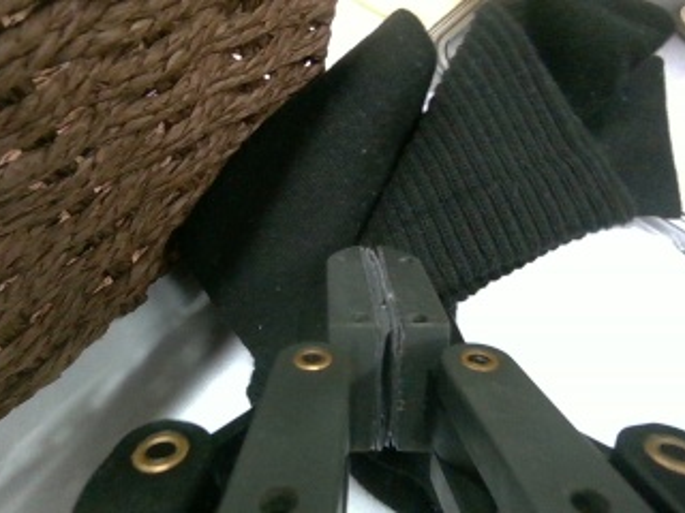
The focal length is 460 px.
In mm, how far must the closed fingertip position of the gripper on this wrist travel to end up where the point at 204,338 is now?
51

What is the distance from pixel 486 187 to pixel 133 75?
2.97 inches

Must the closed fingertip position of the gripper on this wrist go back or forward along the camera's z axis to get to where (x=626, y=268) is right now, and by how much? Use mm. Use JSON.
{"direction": "forward", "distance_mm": 53}

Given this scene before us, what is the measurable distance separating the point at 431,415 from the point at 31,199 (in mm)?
79

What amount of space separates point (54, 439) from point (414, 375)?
9.4cm

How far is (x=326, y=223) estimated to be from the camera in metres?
0.101

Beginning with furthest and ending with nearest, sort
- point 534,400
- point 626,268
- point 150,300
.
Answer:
point 626,268, point 150,300, point 534,400

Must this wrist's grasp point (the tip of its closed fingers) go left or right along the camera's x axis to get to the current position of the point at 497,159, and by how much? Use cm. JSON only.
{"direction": "right", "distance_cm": 2.9}

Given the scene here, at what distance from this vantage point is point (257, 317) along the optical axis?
0.099m

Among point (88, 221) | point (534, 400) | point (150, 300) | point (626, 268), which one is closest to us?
point (534, 400)

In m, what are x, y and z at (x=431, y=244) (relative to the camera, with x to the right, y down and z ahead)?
(0.020, -0.003, 0.103)

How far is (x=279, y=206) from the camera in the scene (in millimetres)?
117

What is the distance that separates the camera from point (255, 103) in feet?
0.397

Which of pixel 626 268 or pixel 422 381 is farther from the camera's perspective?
pixel 626 268

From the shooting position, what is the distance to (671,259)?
0.558 feet

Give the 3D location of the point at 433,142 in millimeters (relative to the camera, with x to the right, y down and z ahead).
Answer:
(21, -27, 109)

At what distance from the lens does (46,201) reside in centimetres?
8.4

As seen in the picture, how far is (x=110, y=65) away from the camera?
0.076 m

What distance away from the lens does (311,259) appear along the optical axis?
100 mm

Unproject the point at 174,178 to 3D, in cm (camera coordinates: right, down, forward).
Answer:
(-4.1, -1.9, 11.3)

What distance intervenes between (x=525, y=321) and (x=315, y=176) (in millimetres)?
83

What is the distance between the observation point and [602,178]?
103 mm

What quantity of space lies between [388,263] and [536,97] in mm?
52

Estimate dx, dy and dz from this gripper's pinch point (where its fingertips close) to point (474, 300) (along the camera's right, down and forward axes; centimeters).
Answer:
(3.6, 0.8, 3.7)

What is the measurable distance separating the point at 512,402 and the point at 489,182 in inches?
2.25

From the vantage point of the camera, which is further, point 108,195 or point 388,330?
point 108,195

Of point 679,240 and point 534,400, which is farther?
point 679,240
